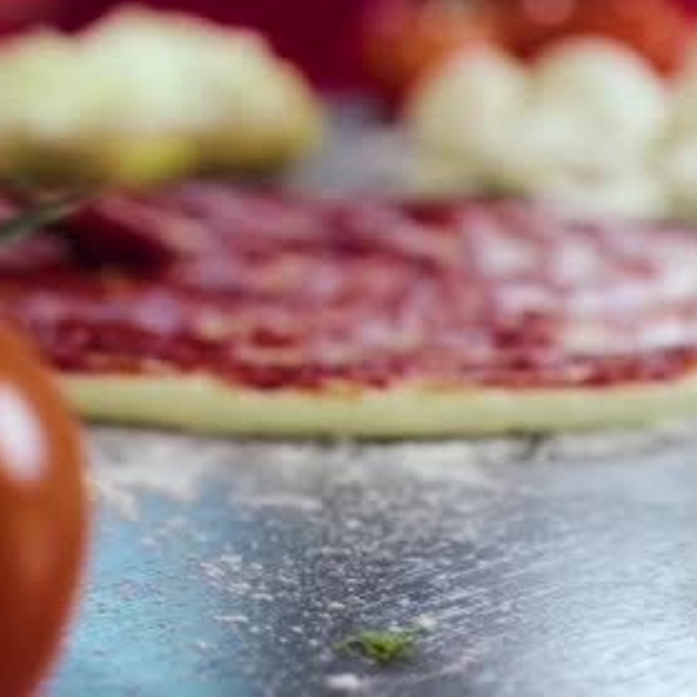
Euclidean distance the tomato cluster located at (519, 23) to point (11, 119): 26.4 centimetres
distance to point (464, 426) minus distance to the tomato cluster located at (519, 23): -44.7 centimetres
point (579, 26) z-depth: 121.3 centimetres
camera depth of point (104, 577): 70.1 centimetres
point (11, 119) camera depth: 104.9 centimetres
